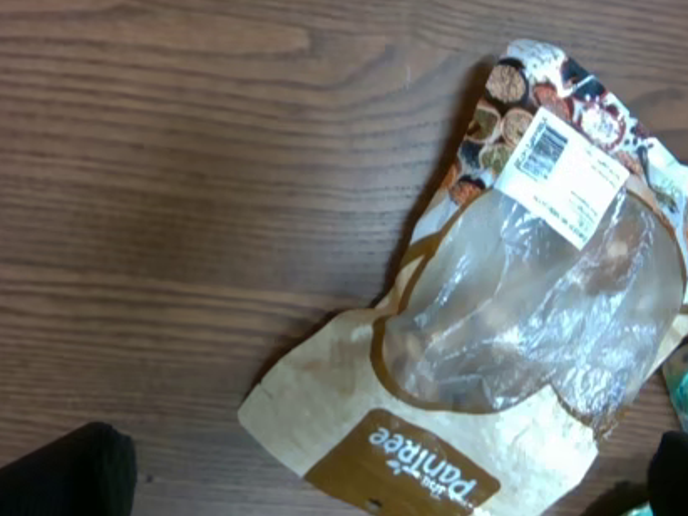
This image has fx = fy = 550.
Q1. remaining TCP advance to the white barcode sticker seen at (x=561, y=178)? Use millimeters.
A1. 143 millimeters more.

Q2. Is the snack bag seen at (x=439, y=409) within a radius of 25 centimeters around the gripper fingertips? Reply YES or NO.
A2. YES

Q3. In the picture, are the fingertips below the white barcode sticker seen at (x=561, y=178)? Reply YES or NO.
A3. YES.

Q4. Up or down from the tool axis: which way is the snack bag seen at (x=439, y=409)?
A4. Move down.

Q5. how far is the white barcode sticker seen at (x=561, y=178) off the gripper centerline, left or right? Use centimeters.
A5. Looks like 7.1 centimeters to the right.

